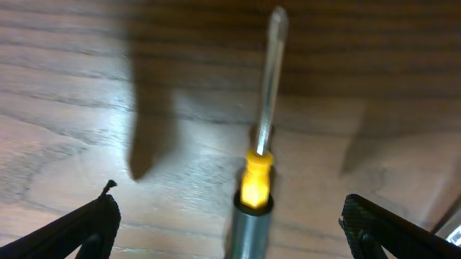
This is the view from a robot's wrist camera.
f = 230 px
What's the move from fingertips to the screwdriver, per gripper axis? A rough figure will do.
right by 1 centimetre, up by 0 centimetres and forward by 0 centimetres
